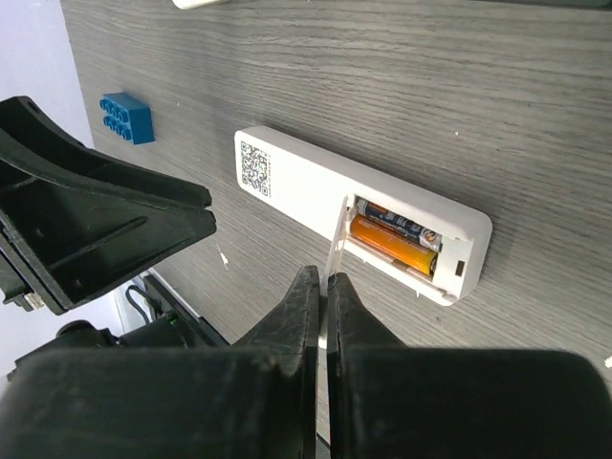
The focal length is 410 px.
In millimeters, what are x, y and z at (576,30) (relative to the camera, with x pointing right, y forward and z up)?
(78, 113, 58)

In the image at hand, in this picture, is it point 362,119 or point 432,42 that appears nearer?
point 432,42

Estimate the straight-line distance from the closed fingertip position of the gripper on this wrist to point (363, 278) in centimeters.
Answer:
7.5

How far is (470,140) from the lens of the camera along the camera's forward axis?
149 mm

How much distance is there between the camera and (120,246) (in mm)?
218

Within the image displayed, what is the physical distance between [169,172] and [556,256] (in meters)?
0.330

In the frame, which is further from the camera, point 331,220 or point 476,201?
point 331,220

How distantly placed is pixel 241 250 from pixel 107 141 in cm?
28.5

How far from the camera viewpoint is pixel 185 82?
1.003 feet

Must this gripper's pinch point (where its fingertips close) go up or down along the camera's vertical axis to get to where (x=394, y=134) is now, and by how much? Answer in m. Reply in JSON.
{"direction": "up", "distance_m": 0.058}

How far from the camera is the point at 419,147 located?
6.60 inches

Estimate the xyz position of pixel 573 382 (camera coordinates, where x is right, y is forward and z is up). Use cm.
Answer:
(2.2, 3.2, -1.2)

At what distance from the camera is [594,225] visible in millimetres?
125

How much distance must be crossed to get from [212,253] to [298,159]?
0.191m

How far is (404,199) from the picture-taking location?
0.159 meters

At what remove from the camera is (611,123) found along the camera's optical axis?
11.3 centimetres

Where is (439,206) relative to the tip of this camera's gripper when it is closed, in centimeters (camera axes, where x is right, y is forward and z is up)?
(4.3, 0.5, 2.6)

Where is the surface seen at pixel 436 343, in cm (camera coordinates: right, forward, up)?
(6.3, 19.4, -5.5)

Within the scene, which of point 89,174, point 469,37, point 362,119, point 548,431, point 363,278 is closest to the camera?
point 548,431

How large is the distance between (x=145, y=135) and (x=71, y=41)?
212 millimetres

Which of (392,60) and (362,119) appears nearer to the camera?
(392,60)

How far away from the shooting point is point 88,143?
1.898ft

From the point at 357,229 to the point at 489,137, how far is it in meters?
0.067

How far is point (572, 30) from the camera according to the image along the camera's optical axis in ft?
0.374

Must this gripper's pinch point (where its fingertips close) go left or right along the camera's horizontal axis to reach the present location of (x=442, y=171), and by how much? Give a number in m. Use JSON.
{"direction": "right", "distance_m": 0.047}

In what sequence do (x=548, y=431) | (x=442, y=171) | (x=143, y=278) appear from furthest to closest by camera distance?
(x=143, y=278) > (x=442, y=171) > (x=548, y=431)
